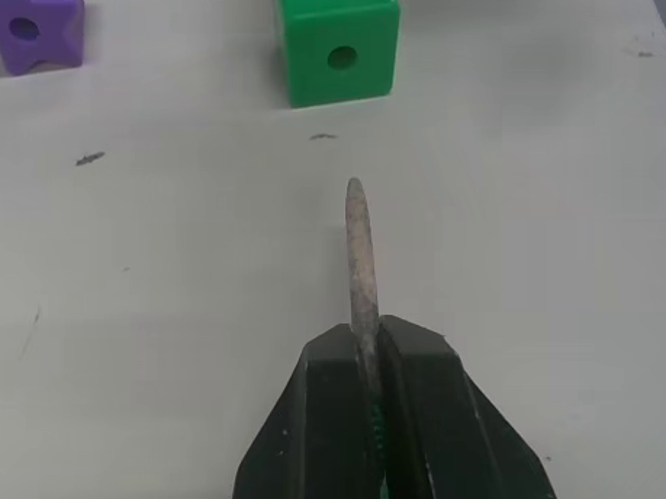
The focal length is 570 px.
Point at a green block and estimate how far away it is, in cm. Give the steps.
Pixel: (335, 22)
Opposite edges: (282, 27), (399, 10)
Size in the image = √((399 − 282)² + (27 − 10)²) = 118 px
Actual size ≈ 2.9 cm
Depth = focal length × actual size / size in the image = 570 × 2.9 / 118 = 14.0 cm
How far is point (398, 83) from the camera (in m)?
0.160
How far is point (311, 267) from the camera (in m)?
0.131
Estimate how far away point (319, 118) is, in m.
0.155
